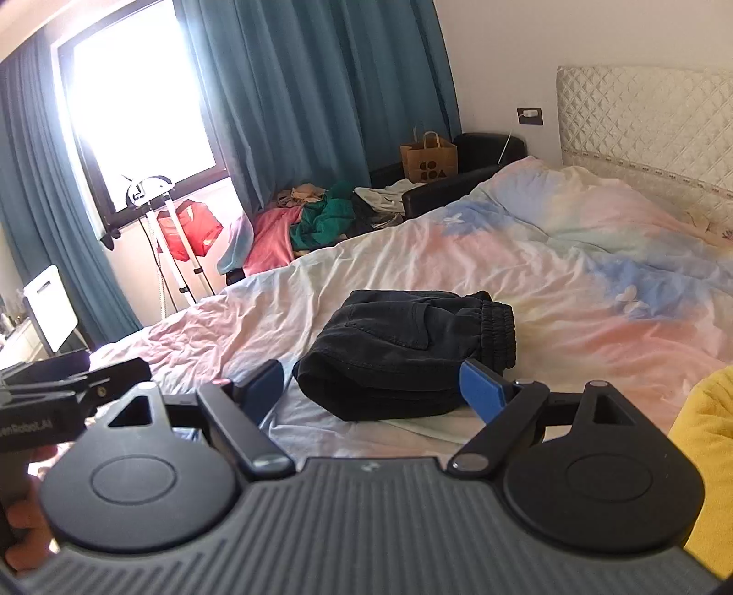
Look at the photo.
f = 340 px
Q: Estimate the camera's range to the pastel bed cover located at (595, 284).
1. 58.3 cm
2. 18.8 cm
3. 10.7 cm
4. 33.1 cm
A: 1
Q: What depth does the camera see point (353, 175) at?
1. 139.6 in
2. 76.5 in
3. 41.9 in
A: 2
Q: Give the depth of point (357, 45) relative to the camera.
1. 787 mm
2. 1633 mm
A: 2
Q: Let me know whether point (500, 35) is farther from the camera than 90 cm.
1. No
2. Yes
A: 2
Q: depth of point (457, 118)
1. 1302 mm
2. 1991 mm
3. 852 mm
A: 2
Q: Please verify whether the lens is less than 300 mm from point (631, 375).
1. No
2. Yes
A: 1
